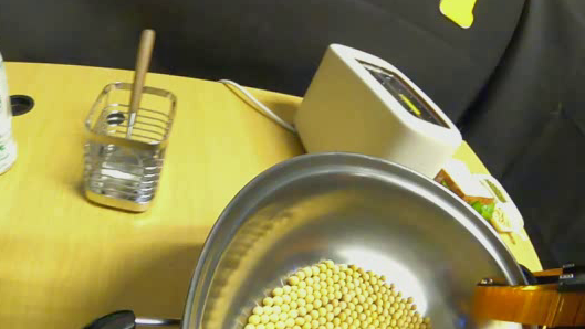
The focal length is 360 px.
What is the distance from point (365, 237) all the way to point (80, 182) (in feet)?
0.939

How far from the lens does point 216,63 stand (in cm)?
70.3

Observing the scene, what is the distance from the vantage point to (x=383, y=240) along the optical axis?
0.865 ft

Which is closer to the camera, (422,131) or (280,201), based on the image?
(280,201)

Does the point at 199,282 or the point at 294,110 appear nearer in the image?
the point at 199,282

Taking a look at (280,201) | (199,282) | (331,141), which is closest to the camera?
(199,282)

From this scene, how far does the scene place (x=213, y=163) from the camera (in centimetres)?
44.6

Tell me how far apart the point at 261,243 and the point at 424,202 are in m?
0.134

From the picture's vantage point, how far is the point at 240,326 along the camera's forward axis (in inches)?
7.10

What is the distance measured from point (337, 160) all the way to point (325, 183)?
0.018m

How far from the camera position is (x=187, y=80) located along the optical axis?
605 millimetres

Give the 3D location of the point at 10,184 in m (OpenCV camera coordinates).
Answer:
(-0.278, 0.020, 0.277)

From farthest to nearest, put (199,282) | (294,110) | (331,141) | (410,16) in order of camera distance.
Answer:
(410,16) → (294,110) → (331,141) → (199,282)

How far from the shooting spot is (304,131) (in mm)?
564

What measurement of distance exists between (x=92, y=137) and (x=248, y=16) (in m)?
0.504

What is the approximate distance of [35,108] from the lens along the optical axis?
0.387 metres

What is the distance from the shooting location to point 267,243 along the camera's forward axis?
0.670 feet

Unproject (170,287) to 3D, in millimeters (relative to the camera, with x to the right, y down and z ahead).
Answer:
(-101, 124, 285)

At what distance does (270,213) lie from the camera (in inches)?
7.70

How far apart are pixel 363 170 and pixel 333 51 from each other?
32.8 cm

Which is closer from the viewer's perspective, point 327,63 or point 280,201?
point 280,201

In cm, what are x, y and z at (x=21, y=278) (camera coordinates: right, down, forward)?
(-21.1, 10.8, 21.4)

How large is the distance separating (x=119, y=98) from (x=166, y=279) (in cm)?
21.5
